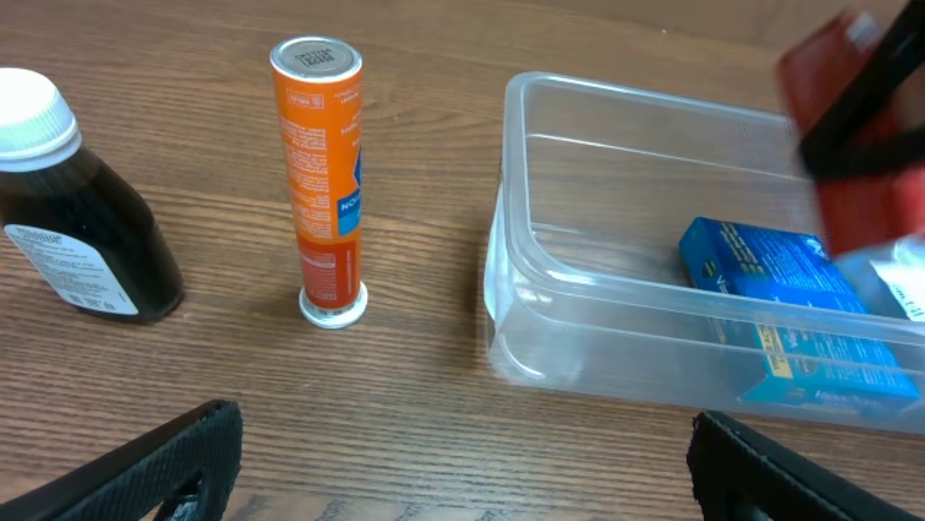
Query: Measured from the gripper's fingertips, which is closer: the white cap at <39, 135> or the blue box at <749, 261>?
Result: white cap
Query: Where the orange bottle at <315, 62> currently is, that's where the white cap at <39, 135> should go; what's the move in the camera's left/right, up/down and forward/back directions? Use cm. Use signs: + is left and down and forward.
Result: [-9.2, -1.9, -0.9]
